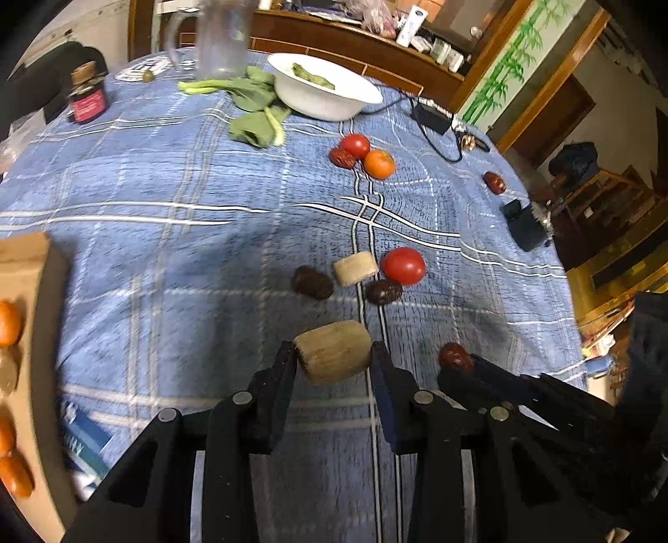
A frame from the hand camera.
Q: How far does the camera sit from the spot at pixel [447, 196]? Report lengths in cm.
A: 24.6 centimeters
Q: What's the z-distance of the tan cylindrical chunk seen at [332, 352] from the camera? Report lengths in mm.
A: 109 millimeters
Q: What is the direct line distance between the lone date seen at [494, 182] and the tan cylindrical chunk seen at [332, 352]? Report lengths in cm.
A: 39.3 centimeters
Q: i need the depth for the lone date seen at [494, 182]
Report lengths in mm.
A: 333 millimeters
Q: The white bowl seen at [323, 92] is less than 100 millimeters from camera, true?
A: no
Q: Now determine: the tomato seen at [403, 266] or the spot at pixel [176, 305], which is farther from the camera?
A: the tomato seen at [403, 266]
